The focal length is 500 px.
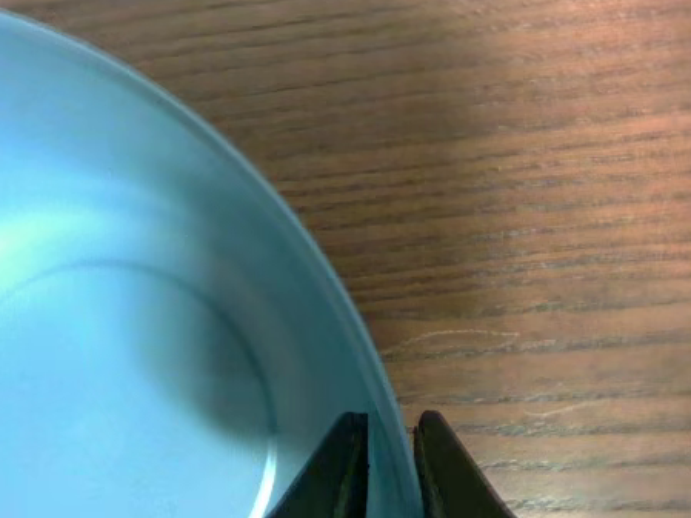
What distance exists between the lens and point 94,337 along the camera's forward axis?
138 mm

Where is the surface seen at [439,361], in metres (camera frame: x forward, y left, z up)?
(0.132, -0.025, -0.027)

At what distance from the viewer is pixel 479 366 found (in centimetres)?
13.1

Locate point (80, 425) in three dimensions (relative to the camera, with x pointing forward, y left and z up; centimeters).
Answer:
(13.8, 7.1, -4.5)

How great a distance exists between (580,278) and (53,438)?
5.81 inches

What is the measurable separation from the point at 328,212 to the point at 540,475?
0.090 metres

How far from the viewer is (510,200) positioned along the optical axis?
13.1 centimetres

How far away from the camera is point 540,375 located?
0.129 metres

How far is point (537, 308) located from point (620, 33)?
7.7cm

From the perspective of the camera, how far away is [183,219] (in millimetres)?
131

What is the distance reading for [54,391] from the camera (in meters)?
0.139

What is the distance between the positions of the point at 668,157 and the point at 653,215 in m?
0.016

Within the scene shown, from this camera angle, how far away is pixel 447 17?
13.4 cm

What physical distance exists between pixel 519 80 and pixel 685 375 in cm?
9.0

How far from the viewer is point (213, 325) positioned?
134mm

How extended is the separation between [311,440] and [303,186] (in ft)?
0.217

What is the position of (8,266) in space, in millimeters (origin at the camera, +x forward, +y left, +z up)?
(138, 90, -2)

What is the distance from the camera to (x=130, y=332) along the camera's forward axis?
0.137 meters
